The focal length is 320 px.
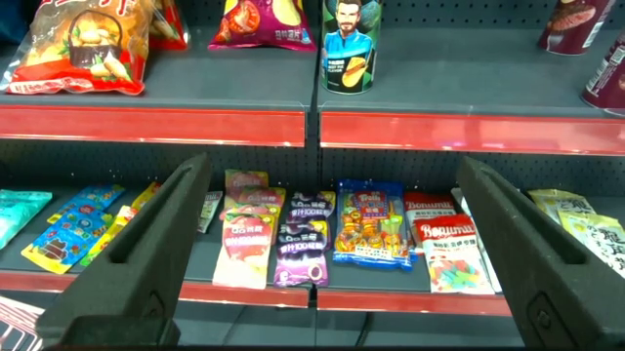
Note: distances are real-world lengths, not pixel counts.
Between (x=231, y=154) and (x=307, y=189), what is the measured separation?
209mm

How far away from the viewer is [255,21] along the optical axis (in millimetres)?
475

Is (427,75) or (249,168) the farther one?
(249,168)

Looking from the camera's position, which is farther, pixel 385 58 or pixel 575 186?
pixel 575 186

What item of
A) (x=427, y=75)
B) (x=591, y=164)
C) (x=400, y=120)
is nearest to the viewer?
(x=400, y=120)

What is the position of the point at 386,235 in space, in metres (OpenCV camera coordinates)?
(0.162, 0.118, 0.701)

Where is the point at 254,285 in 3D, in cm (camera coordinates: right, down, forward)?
(-11.4, 20.8, 64.6)

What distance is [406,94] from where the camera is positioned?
38.8 centimetres

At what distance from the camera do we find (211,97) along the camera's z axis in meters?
0.384

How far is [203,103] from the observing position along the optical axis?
1.222 ft

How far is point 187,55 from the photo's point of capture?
50.0cm

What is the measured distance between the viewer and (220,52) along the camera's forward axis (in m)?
0.506

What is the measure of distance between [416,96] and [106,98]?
0.374 m

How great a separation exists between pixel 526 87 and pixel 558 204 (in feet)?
1.769

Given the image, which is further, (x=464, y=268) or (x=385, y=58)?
(x=464, y=268)

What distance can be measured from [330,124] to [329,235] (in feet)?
1.318

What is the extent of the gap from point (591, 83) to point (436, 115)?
18.7 cm

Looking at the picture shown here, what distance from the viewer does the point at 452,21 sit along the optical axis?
22.61 inches

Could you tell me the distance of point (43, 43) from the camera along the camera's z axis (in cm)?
41.8

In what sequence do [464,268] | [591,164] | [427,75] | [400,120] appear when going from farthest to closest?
[591,164] > [464,268] > [427,75] > [400,120]

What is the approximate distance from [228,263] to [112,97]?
0.396 meters

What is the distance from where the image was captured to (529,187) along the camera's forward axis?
840mm

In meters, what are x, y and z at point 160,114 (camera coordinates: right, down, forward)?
(-0.178, -0.079, 0.380)
